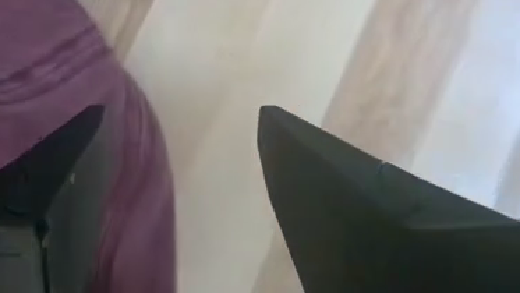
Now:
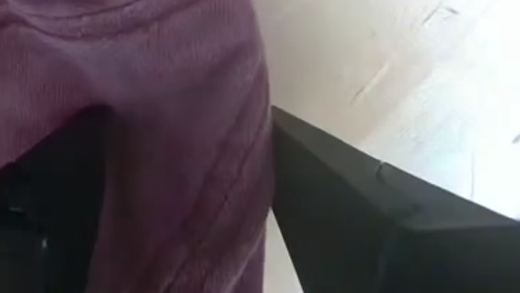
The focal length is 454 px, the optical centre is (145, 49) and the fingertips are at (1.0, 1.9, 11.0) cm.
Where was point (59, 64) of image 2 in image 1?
[15, 121]
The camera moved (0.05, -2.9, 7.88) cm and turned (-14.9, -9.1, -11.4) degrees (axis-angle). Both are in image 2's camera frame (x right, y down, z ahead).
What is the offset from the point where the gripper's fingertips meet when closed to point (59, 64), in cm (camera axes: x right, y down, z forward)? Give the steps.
Match in image 1: (15, 121)
Lens distortion: small
Without the rotation = (15, 121) rotated by (14.9, 9.1, 11.4) degrees = (91, -17)
Shift in y = -17 − 64 = -81 px
Pixels from centre = -17 − 49 = -66 px
Depth = (focal length × move down − pixels from centre × move ahead) / shift = (454 × (-2.9) − (-66) × 7.88) / (-81) = (-1316.6 − (-520.08)) / (-81) = -796.52 / (-81) = 9.8 cm
Right of the camera = (x − centre x) × depth / focal length = (59 − 145) × 9.8 / 454 = -1.9 cm
Down from the camera = (y − centre y) × depth / focal length = (64 − 49) × 9.8 / 454 = 0.3 cm
Offset = (right, down, depth) − fingertips = (-1.9, 0.3, 9.8) − (1.0, 1.9, 11.0) = (-2.9, -1.6, -1.2) cm
Would closing now pinch that exact spot? no
